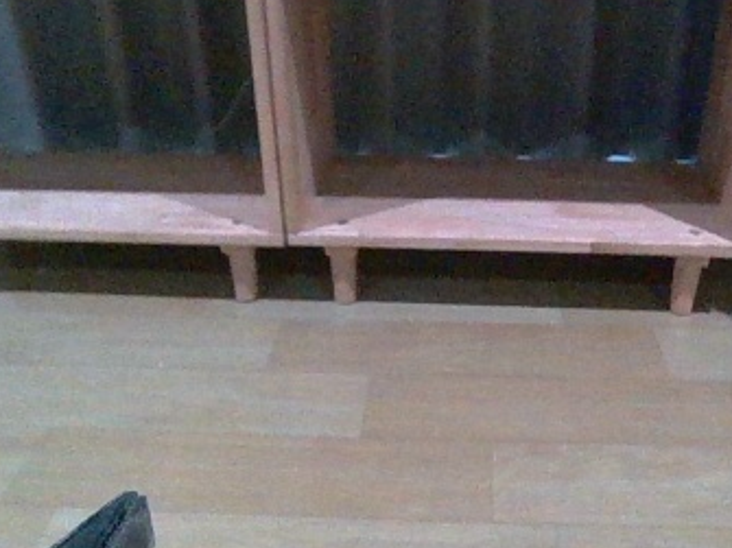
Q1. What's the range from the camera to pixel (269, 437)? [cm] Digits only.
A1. 96.6

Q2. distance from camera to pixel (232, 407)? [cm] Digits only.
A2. 101.8

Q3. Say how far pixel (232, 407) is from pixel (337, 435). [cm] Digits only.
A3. 13.7

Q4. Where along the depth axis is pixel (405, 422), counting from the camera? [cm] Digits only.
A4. 97.7

